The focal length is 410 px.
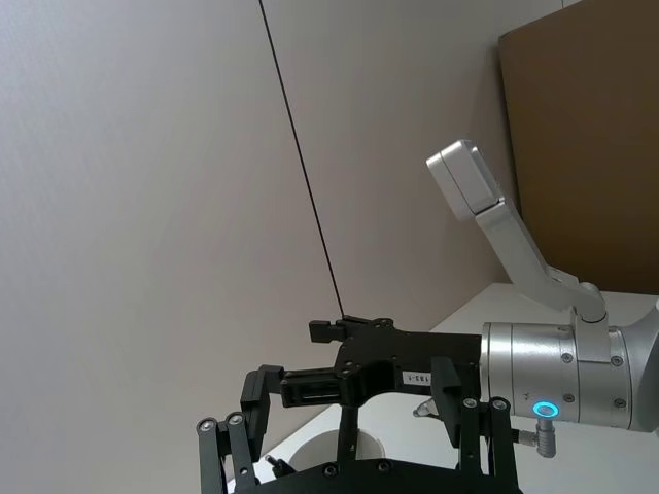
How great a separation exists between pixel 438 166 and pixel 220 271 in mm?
321

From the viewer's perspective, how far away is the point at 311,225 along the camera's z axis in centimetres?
57.1

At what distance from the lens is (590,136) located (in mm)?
763

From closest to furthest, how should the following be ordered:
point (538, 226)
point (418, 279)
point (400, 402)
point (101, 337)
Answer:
point (101, 337), point (400, 402), point (418, 279), point (538, 226)

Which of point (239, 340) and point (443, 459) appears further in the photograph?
point (239, 340)

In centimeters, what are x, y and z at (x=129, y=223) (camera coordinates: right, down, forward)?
(-21.2, -1.8, 42.4)

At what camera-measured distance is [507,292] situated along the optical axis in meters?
0.819

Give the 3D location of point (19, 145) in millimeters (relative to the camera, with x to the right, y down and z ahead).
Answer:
(-285, -87, 367)

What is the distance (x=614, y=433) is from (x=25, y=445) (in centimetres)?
58.7

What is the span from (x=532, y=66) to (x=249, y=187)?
25.84 inches

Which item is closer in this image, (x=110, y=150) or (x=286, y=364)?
(x=110, y=150)

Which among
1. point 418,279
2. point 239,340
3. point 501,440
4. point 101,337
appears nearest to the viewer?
point 501,440

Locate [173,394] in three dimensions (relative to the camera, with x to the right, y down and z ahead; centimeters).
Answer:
(-17.5, 17.1, 44.7)

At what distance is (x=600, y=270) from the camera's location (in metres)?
0.817

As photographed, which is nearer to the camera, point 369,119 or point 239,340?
point 239,340

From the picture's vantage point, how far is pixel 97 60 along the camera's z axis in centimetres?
40.6

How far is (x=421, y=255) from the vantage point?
72.1cm

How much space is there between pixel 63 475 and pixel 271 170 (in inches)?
15.43

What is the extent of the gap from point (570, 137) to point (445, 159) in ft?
2.292

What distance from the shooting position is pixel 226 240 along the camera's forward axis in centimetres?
49.0

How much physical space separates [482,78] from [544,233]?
0.360 meters

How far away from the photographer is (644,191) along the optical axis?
0.722m

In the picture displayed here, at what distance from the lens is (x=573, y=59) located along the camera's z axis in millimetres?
752
